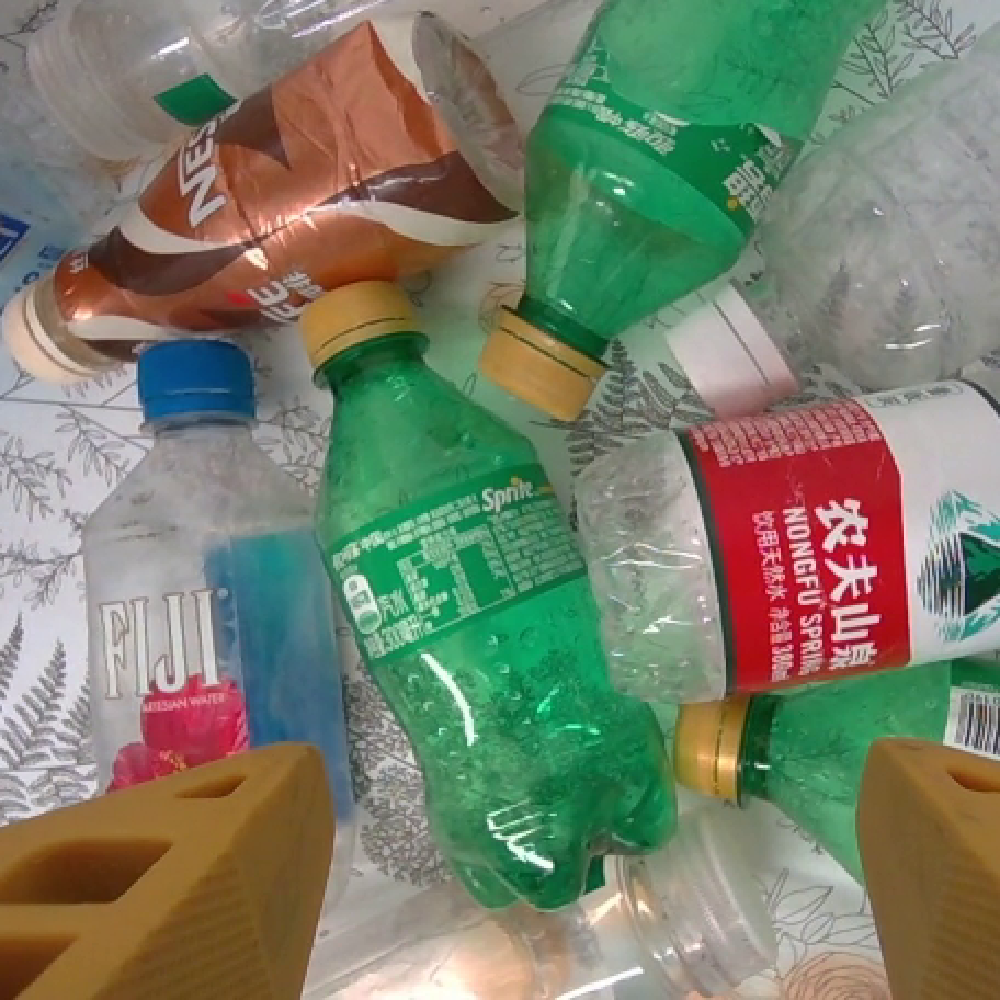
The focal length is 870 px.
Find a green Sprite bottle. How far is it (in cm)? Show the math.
Pixel: (479, 628)
Opposite edges: (344, 283), (589, 887)
Size in pixels = √((589 − 344)² + (887 − 283)²) = 652 px
Physical size ≈ 16.1 cm
Depth = focal length × physical size / size in pixels = 870 × 16.1 / 652 = 21.5 cm
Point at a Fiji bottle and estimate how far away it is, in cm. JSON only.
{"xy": [194, 628], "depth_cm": 21.1}
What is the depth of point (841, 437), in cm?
17.7
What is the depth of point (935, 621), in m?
0.172
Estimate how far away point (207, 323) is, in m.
0.242
